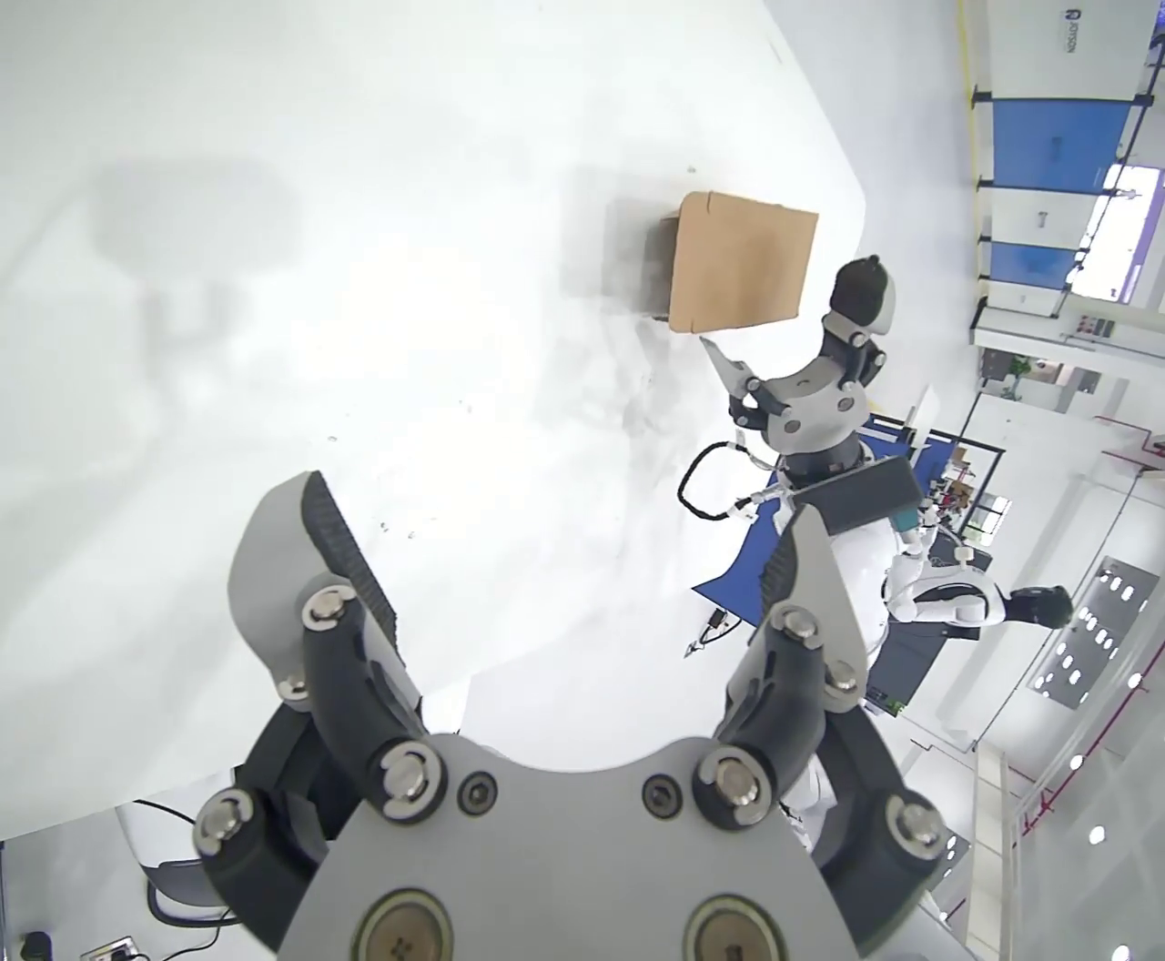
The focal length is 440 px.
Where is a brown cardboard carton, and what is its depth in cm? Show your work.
Position in the image: (725, 238)
Edges: (738, 327), (747, 199)
Span in pixels = √((747 - 738)² + (327 - 199)²) = 128 px
True span ≈ 8.4 cm
Depth = focal length · true span / span in pixels = 440 · 8.4 / 128 = 28.9 cm
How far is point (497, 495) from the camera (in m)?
0.33
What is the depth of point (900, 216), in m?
2.41
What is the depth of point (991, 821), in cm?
539.3
